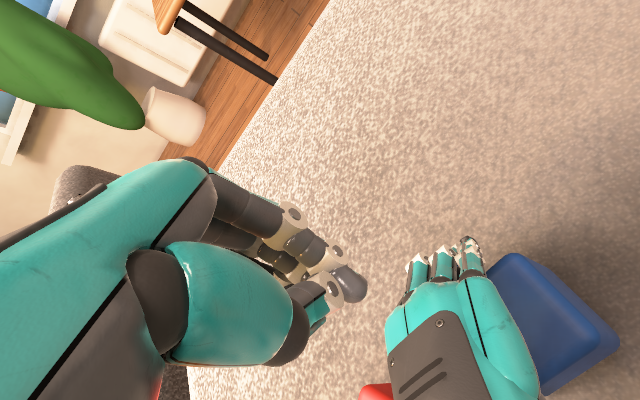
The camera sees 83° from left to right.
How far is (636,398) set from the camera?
0.16 meters

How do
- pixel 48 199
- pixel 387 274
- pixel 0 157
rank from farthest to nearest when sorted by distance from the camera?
pixel 48 199 > pixel 0 157 > pixel 387 274

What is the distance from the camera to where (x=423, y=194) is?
0.27 m

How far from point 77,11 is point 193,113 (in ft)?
2.66

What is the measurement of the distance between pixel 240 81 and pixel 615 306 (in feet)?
6.96

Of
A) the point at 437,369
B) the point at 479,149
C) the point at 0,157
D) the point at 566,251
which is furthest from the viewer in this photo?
the point at 0,157

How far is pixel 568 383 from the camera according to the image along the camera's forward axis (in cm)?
18.1

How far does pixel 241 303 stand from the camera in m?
0.06

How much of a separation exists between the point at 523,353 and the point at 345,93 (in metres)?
0.32

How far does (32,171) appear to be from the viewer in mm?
2516

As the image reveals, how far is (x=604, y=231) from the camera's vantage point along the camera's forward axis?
18.8cm

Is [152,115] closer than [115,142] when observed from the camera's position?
Yes

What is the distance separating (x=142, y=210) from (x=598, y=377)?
21.4cm

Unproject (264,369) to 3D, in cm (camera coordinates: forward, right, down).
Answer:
(34.8, -5.3, 16.2)

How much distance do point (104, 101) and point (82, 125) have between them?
0.70m

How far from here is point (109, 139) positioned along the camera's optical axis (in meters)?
2.57

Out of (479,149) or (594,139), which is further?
(479,149)

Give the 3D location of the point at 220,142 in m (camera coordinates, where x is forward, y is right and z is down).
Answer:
(2.037, -0.555, -0.321)

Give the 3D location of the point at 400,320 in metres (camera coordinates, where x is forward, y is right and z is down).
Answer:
(0.142, 0.031, 0.047)

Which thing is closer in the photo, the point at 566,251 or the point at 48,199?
the point at 566,251

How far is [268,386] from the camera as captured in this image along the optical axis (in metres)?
0.34

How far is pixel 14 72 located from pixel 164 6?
105.2 cm

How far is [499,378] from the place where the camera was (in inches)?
3.99
